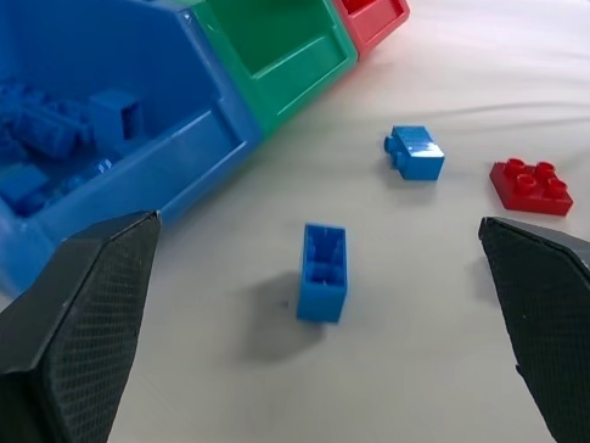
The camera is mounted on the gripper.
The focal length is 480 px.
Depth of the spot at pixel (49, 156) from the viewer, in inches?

9.1

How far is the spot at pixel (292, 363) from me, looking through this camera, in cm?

16.7

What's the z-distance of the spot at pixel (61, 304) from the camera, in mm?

62

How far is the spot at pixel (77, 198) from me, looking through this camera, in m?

0.145

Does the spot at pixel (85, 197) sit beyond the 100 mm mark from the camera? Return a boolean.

True

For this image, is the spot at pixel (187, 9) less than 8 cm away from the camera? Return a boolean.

False

